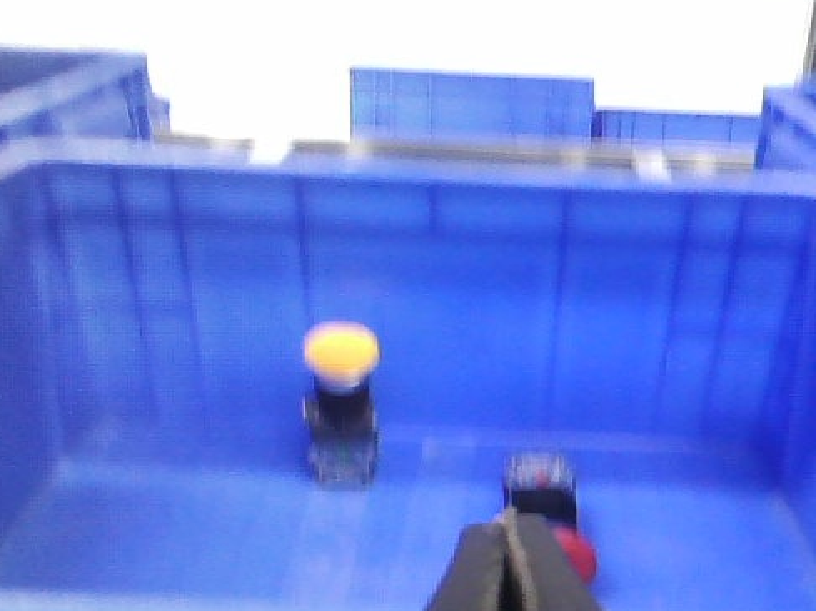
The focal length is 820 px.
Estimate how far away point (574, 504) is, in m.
0.411
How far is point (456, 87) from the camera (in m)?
1.387
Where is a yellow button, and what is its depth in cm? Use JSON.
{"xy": [341, 356], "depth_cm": 41.7}
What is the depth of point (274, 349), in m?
0.464
